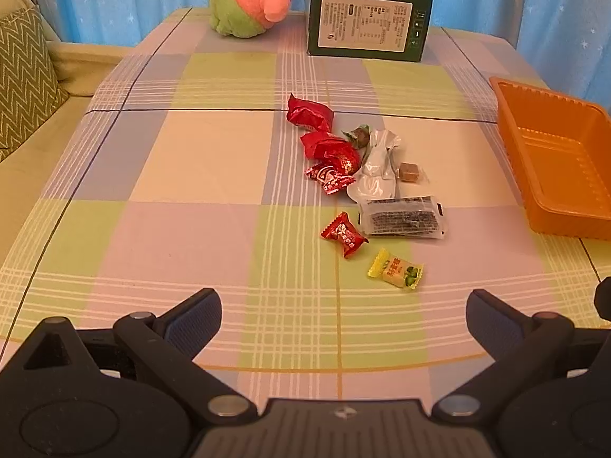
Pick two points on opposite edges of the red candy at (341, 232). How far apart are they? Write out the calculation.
Real size ≈ 3.6 cm
Edge pixels: (331, 222), (358, 249)
Size in pixels = sqrt((358 - 331)^2 + (249 - 222)^2) = 38 px
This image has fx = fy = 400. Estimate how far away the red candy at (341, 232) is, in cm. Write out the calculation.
Distance = focal length * real size / size in pixels = 400 * 3.6 / 38 = 37.9 cm
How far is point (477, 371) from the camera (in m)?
0.289
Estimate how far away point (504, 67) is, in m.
0.718
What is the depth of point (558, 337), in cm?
8.0
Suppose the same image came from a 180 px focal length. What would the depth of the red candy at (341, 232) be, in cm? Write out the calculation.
Distance = focal length * real size / size in pixels = 180 * 3.6 / 38 = 17.1 cm
